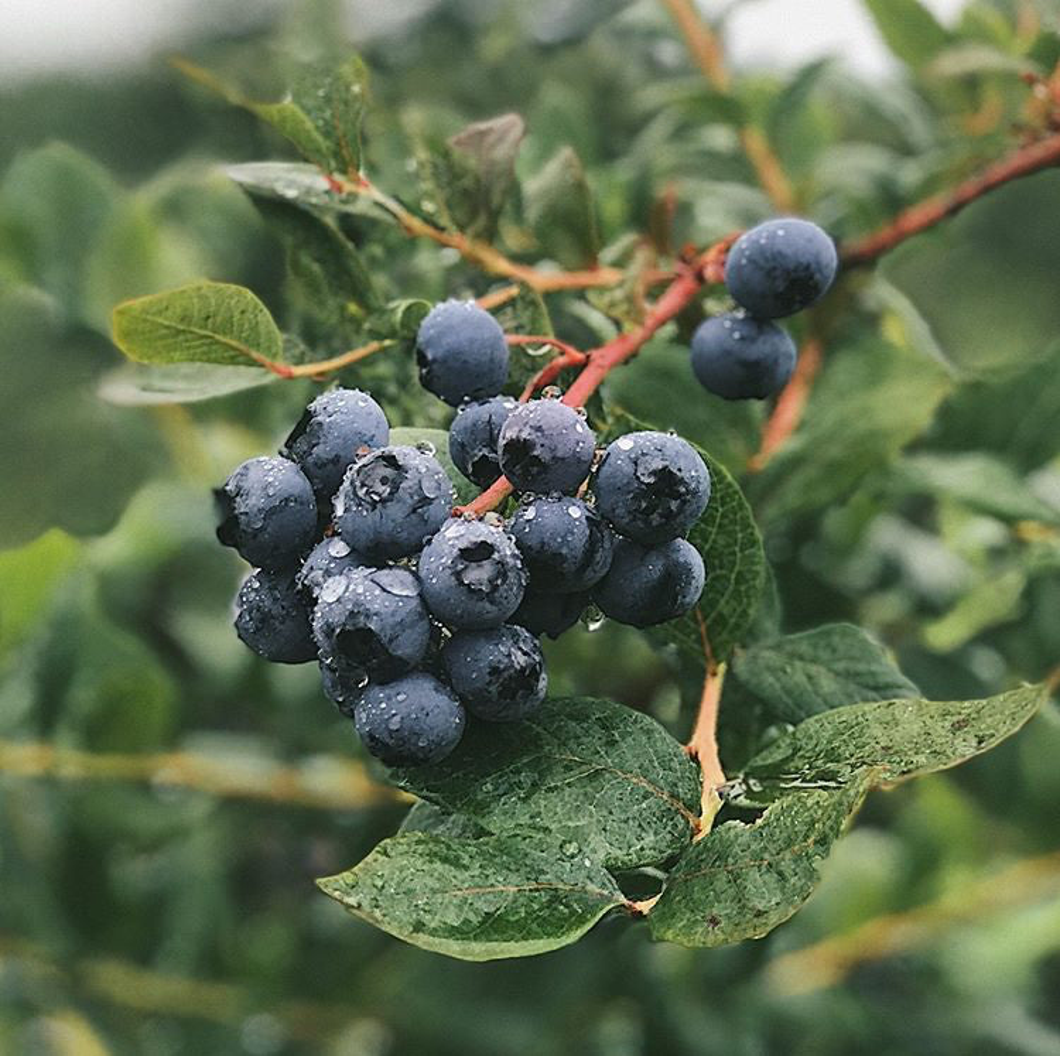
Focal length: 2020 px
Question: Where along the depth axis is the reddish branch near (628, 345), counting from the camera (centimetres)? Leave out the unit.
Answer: 28.7

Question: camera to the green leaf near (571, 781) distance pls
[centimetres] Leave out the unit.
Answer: 24.7

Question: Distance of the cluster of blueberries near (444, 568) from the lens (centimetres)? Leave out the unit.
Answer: 23.4

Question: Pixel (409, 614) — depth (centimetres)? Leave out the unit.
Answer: 23.8

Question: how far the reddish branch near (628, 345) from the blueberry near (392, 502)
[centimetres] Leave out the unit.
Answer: 6.2

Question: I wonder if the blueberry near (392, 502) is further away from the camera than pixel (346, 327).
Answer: No.

